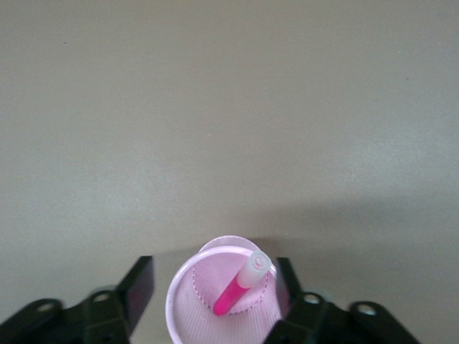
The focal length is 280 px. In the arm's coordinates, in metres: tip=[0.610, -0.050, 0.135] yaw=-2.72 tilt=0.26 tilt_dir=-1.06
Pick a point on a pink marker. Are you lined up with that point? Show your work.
Pink marker: at (242, 286)
Going straight down, the gripper lands at: (225, 255)
Offset right in the picture ≈ 0.017 m
Offset up in the picture ≈ -0.014 m
Picture right, in the arm's axes = (cos(yaw), sin(yaw)) = (cos(-2.72), sin(-2.72)) = (-0.912, -0.409)
Picture up, in the arm's axes = (-sin(yaw), cos(yaw)) = (0.409, -0.912)
Move = offset right × picture right + offset up × picture up = 0.017 × (-0.912, -0.409) + (-0.014) × (0.409, -0.912) = (-0.021, 0.006) m
New position = tip + move = (0.610, -0.050) + (-0.021, 0.006) = (0.589, -0.044) m
Distance to move = √((-0.021)² + 0.006²) = 0.022 m
Lined up (within 0.02 m)? 0.022 ≥ 0.02, so no
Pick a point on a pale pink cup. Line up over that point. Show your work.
Pale pink cup: at (183, 326)
Going straight down, the gripper lands at: (225, 255)
Offset right in the picture ≈ -0.030 m
Offset up in the picture ≈ -0.047 m
Picture right, in the arm's axes = (cos(yaw), sin(yaw)) = (cos(-2.72), sin(-2.72)) = (-0.912, -0.409)
Picture up, in the arm's axes = (-sin(yaw), cos(yaw)) = (0.409, -0.912)
Move = offset right × picture right + offset up × picture up = -0.030 × (-0.912, -0.409) + (-0.047) × (0.409, -0.912) = (0.008, 0.055) m
New position = tip + move = (0.610, -0.050) + (0.008, 0.055) = (0.618, 0.005) m
Distance to move = √(0.008² + 0.055²) = 0.056 m
Lined up before moving (within 0.02 m)? 0.056 ≥ 0.02, so no
